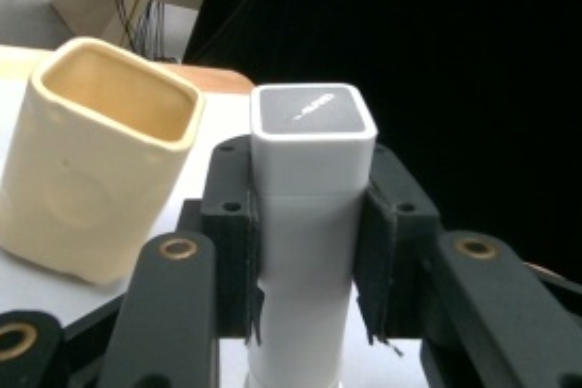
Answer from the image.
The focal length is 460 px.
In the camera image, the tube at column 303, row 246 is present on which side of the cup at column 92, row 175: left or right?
Right.
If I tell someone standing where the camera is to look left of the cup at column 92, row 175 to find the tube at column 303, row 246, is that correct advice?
No.
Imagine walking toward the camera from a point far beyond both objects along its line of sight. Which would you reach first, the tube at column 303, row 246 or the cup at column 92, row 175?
The cup.
